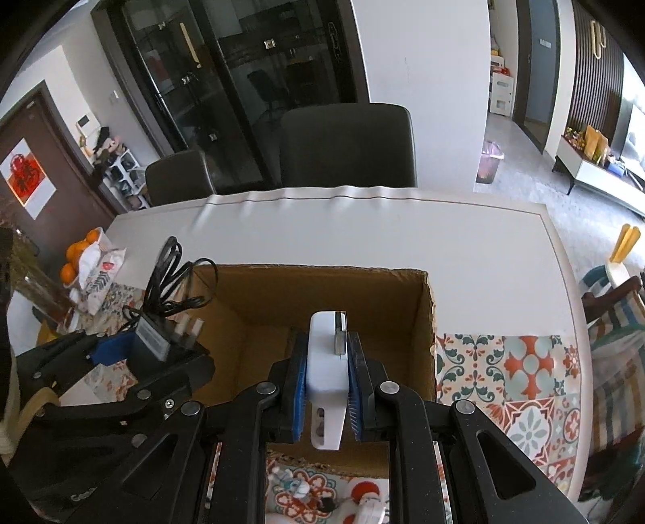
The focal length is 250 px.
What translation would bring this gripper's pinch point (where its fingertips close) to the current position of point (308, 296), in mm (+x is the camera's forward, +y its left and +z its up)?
(102, 18, 19)

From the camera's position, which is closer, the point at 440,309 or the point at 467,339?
the point at 467,339

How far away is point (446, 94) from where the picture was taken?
83.3cm

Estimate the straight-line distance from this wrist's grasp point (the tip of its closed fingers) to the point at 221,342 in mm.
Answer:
209

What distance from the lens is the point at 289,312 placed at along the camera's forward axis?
274mm

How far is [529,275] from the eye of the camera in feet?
0.998

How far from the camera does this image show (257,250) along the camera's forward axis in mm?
445

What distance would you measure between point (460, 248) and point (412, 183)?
0.290m

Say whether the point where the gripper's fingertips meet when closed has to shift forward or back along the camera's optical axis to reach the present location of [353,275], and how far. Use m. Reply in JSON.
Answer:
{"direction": "forward", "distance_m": 0.061}

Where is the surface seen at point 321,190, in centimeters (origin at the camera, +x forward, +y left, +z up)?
(50.1, 1.0, 18.2)

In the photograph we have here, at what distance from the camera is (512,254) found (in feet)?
1.087

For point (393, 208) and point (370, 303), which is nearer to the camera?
point (370, 303)

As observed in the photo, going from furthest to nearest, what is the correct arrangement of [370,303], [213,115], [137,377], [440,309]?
[213,115], [440,309], [370,303], [137,377]

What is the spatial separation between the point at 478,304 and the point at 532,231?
0.707 feet

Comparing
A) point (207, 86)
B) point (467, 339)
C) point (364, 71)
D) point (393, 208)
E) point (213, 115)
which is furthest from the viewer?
point (213, 115)

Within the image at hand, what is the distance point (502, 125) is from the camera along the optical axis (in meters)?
1.966

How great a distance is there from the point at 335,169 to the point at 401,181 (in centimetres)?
18.0

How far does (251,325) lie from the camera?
0.335m

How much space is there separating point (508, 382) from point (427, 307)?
20.9cm

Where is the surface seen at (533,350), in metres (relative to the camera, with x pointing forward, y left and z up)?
(0.245, -0.289, -0.101)

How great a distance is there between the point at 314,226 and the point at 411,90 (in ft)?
3.238

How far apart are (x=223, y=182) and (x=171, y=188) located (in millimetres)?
1344

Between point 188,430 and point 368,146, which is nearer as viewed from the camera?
point 188,430

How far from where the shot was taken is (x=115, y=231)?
0.693 m

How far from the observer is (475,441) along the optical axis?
49mm

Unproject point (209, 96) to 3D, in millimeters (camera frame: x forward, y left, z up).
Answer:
(1160, 761, 1172)

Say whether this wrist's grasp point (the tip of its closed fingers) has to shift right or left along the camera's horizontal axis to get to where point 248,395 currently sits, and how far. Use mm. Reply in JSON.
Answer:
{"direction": "left", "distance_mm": 27}
